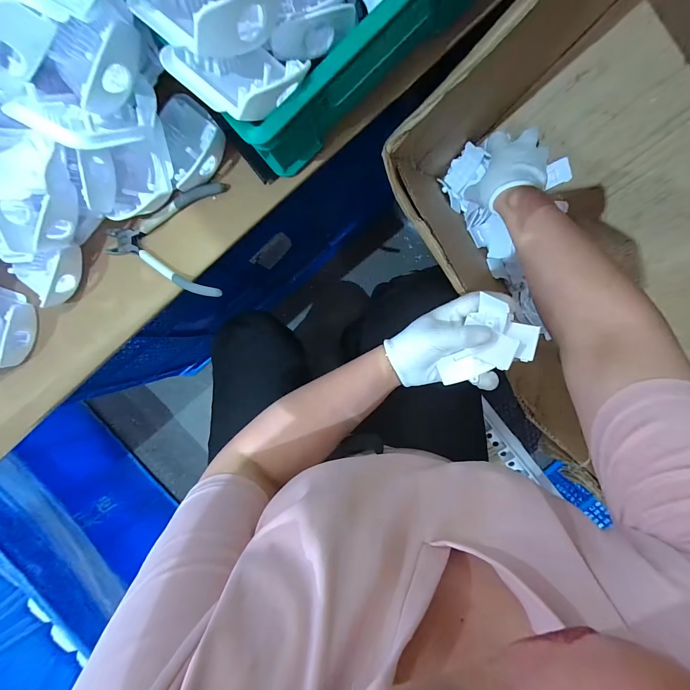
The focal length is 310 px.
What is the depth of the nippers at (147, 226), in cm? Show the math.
Opposite edges: (106, 251), (229, 187)
Physical size: about 15.3 cm
Size in the image = sqrt((229 - 106)^2 + (251 - 187)^2) = 139 px
Depth = focal length * physical size / size in the image = 310 * 15.3 / 139 = 34.1 cm
